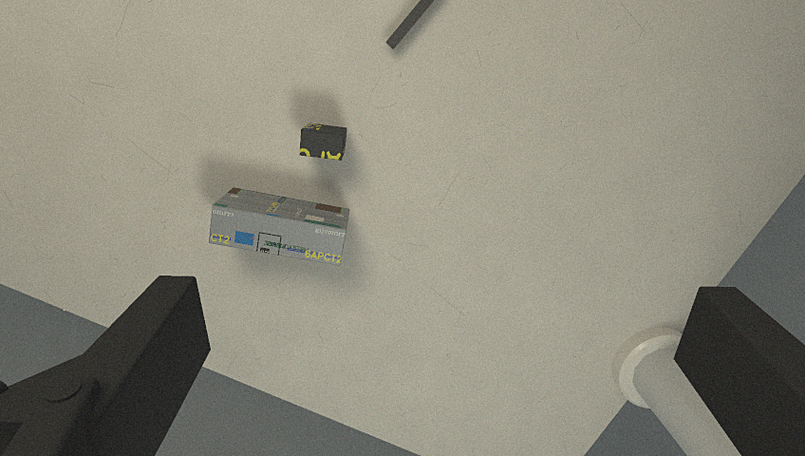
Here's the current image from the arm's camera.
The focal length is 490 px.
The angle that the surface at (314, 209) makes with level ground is 90°.
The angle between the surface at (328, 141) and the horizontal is 0°.
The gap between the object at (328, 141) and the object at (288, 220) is 2.0 inches.
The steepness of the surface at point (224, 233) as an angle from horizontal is 0°.
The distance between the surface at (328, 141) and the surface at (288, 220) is 2.8 inches.
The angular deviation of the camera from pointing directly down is 18°.
